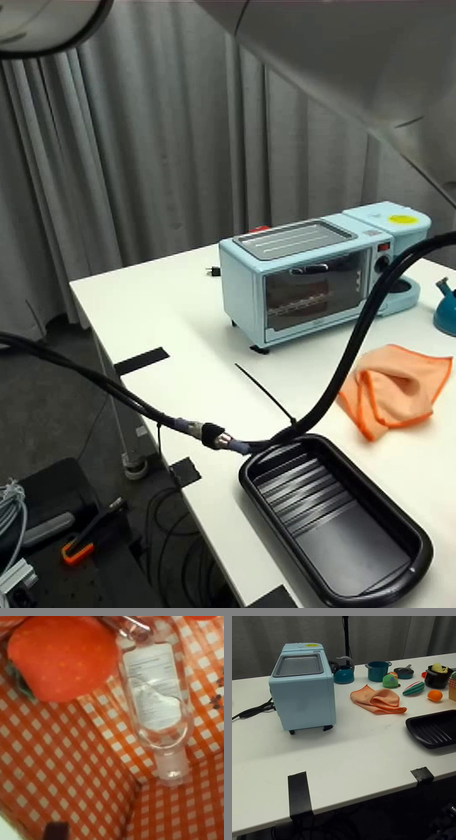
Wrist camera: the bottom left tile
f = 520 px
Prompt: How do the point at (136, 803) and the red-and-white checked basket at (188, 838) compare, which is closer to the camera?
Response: The red-and-white checked basket at (188, 838)

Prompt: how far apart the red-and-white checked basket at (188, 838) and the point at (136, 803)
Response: About 2.4 inches

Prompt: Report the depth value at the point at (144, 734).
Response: About 12.8 inches

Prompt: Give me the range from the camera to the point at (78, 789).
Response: About 12.2 inches

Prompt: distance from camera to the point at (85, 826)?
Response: About 12.0 inches

